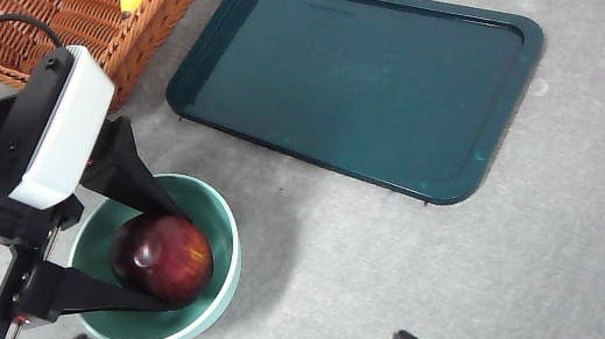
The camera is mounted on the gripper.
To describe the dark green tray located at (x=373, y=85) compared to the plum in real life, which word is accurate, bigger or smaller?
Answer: bigger
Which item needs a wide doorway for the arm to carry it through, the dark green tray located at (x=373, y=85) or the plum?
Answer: the dark green tray
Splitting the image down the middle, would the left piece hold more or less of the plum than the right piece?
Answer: more
